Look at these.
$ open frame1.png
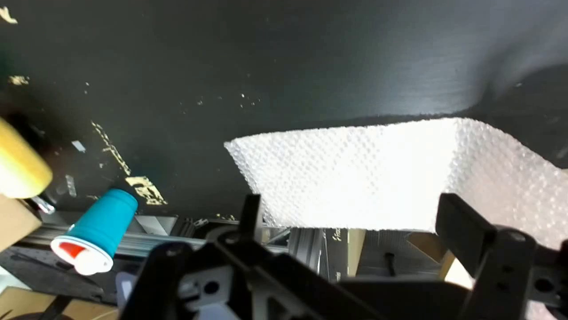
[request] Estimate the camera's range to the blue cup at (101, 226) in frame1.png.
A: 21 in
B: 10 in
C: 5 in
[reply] A: 21 in
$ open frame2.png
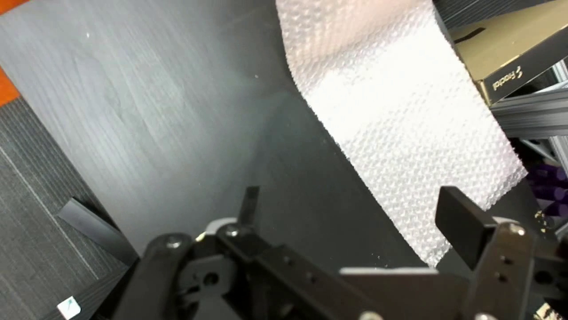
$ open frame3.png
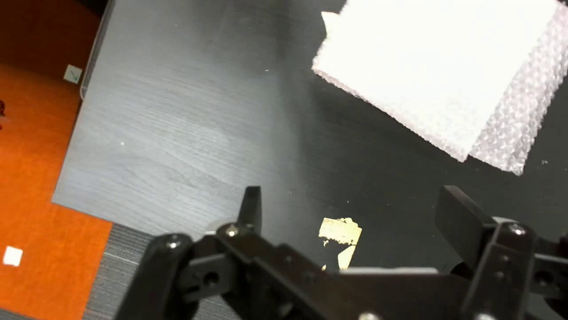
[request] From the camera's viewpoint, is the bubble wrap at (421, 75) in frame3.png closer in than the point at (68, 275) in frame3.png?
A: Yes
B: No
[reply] A: Yes
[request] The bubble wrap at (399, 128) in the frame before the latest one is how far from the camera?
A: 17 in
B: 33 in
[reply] A: 17 in
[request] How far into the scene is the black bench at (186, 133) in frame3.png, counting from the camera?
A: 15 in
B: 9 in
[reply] A: 15 in
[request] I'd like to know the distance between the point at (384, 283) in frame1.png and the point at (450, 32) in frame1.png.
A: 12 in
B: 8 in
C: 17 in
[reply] A: 12 in
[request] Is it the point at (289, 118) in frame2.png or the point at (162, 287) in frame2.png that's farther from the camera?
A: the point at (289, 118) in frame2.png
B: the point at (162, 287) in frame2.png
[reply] A: the point at (289, 118) in frame2.png
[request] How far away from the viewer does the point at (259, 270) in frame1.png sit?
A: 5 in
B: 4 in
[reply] B: 4 in
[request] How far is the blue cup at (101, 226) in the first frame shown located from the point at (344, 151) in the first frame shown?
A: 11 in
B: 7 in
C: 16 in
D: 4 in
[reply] C: 16 in
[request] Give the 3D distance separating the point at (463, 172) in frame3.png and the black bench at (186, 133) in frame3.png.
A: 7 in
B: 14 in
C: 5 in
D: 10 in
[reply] B: 14 in
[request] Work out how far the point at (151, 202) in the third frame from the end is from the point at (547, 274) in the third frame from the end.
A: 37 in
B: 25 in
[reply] B: 25 in
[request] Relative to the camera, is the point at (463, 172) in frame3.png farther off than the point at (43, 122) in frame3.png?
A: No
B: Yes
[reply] A: No
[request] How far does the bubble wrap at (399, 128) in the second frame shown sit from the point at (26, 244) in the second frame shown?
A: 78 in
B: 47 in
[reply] B: 47 in
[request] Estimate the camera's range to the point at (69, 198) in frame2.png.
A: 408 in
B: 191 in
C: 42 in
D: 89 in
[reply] C: 42 in
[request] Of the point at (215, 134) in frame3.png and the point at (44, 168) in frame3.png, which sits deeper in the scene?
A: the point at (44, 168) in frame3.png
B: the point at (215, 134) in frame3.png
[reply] A: the point at (44, 168) in frame3.png
